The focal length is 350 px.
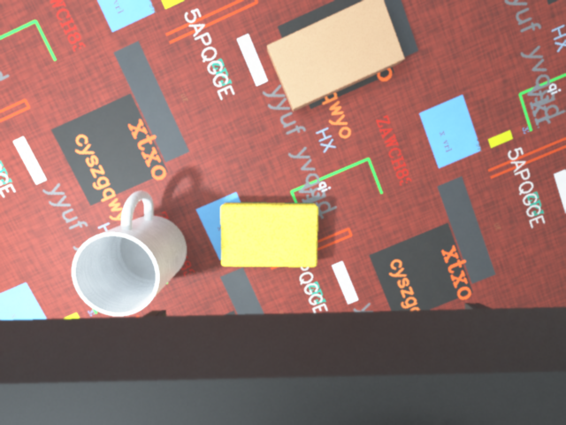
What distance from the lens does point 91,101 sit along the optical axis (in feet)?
1.35

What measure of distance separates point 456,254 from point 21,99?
0.57m

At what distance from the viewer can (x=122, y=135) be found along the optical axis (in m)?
0.42

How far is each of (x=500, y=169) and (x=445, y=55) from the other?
15.4 centimetres

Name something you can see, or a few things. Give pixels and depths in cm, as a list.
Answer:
- sponge (269, 234): 40.8 cm
- mug (126, 265): 43.7 cm
- box (335, 52): 38.2 cm

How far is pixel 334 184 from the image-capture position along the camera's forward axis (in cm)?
42.7

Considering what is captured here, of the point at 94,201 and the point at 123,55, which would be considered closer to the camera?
the point at 123,55

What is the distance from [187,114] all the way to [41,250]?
25.5 centimetres

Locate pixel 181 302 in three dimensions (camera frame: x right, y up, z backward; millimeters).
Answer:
(-132, -117, -450)

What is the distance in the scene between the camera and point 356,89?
410mm

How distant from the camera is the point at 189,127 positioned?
16.37 inches

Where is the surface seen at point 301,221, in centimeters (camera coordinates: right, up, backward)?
(2.1, -1.1, -40.6)

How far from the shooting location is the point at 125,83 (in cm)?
40.8

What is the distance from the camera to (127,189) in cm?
42.7

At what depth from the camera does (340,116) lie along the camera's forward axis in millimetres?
415

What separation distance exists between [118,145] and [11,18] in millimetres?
181
